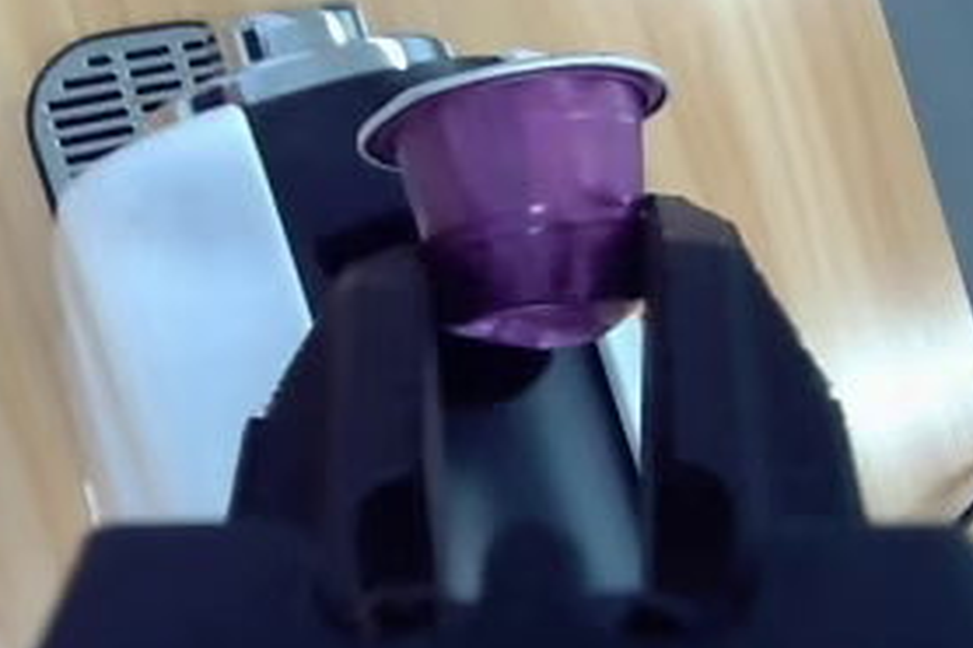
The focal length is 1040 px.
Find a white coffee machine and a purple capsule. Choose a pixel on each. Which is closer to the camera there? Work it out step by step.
White coffee machine: pixel (183, 306), depth ≈ 17.3 cm
Purple capsule: pixel (512, 183), depth ≈ 11.2 cm
Comparison: 11.2 < 17.3
Closer to the camera: purple capsule
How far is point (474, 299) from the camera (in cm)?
11.3
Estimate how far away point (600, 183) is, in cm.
11.4
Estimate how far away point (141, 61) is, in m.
0.35
